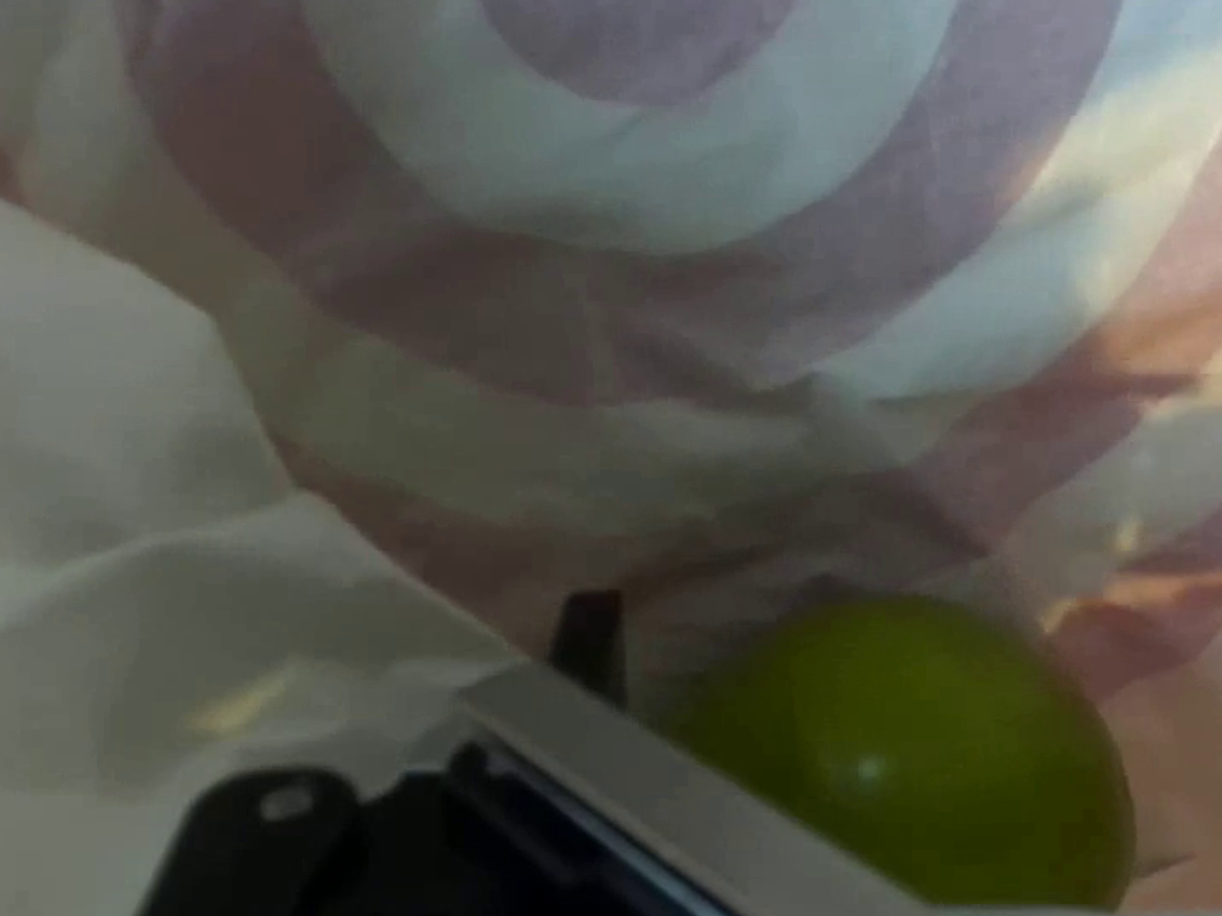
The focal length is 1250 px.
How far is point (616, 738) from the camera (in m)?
0.108
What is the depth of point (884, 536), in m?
0.199
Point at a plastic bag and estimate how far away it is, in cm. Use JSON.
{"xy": [998, 223], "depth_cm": 17.8}
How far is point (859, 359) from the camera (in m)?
0.185
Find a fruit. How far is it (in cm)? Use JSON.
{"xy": [893, 721], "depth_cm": 16.7}
